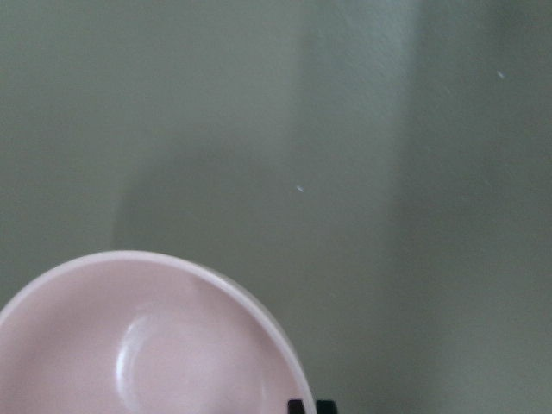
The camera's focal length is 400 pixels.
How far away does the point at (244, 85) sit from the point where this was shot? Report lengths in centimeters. 24.7
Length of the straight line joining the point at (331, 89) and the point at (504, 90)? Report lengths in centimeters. 9.3
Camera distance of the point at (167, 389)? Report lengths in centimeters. 20.8
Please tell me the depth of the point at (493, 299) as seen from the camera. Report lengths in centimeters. 21.6
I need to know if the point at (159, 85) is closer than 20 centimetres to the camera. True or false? False
